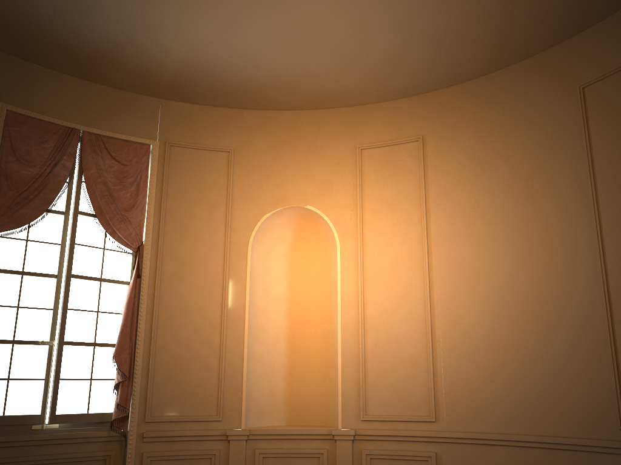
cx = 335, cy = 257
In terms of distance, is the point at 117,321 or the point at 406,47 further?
the point at 117,321

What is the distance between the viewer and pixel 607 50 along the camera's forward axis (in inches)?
175

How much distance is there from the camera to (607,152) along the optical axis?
170 inches

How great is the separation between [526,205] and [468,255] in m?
0.68

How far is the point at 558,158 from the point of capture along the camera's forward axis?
4.65 meters

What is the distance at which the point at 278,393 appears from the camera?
5.65 metres

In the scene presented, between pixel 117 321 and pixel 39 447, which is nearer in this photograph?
pixel 39 447

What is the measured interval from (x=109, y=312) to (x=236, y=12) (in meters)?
3.00

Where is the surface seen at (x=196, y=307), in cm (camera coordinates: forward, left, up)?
(533, 137, -50)

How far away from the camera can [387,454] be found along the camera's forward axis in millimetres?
4937

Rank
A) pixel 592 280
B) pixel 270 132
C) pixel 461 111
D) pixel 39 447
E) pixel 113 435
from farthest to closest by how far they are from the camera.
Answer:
pixel 270 132
pixel 461 111
pixel 113 435
pixel 39 447
pixel 592 280

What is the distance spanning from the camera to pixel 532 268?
15.3 ft

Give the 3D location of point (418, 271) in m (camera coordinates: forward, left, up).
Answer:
(5.24, -0.81, -0.14)

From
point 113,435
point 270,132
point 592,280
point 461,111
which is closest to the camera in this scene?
point 592,280

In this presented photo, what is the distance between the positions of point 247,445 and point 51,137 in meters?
3.46

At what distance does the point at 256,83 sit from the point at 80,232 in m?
2.26

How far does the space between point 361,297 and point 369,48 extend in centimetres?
234

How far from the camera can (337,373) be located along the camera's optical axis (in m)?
5.38

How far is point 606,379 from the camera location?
408 cm

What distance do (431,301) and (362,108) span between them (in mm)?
2255

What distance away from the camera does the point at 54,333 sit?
4.92 metres

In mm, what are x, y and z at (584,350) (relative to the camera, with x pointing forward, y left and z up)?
(4232, -1964, -737)
